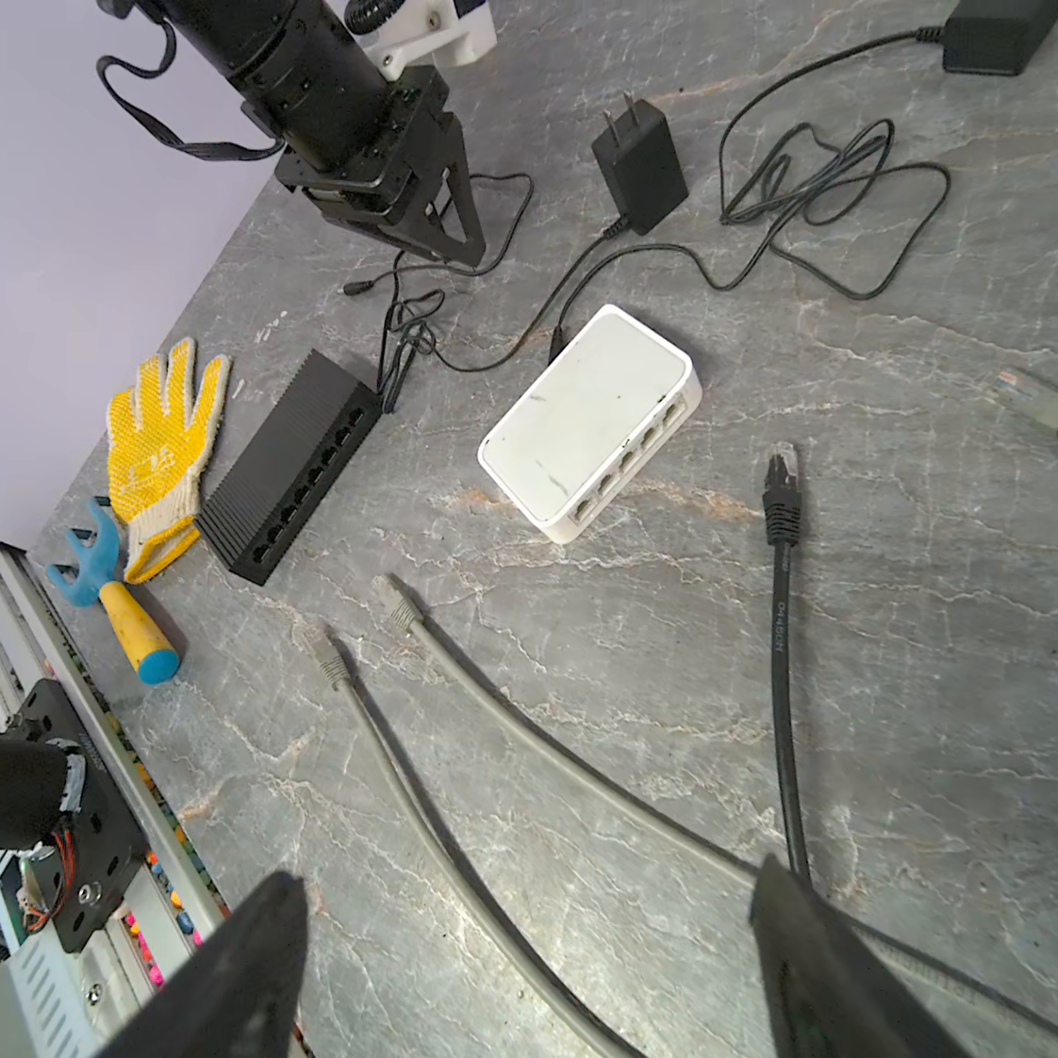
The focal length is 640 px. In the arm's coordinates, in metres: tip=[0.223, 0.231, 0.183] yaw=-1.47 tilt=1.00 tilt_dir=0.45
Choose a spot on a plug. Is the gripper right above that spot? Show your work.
Plug: at (636, 151)
Spot straight below the gripper: (738, 882)
Gap right in the picture ≈ 0.002 m
Gap up in the picture ≈ 0.316 m
Picture right, in the arm's axes = (cos(yaw), sin(yaw)) = (cos(-1.47), sin(-1.47)) = (0.101, -0.995)
Picture up, in the arm's axes = (-sin(yaw), cos(yaw)) = (0.995, 0.101)
Move = gap right × picture right + gap up × picture up = 0.002 × (0.101, -0.995) + 0.316 × (0.995, 0.101) = (0.315, 0.030) m
Goal = tip + move = (0.223, 0.231) + (0.315, 0.030) = (0.538, 0.261) m
Length of the move = √(0.315² + 0.030²) = 0.316 m
Lined up (within 0.02 m)? 0.316 ≥ 0.02, so no
